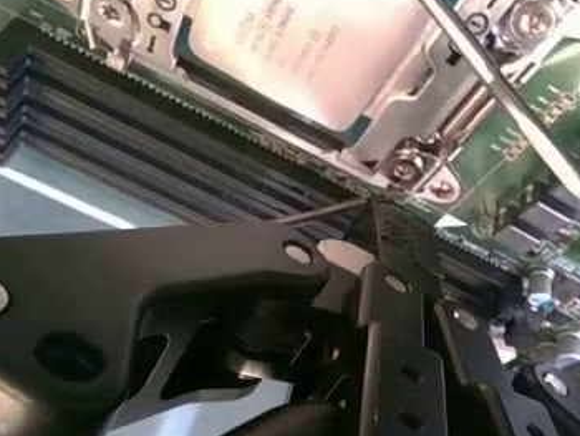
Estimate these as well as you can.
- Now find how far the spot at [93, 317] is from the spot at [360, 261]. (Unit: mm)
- about 61 mm
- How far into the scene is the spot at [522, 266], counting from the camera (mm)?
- about 172 mm
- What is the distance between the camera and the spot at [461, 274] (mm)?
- about 176 mm
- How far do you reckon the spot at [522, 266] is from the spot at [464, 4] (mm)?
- about 83 mm
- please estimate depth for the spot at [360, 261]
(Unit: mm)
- about 127 mm
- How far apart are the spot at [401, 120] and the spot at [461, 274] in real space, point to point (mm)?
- about 56 mm
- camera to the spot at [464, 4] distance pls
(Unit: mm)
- about 115 mm
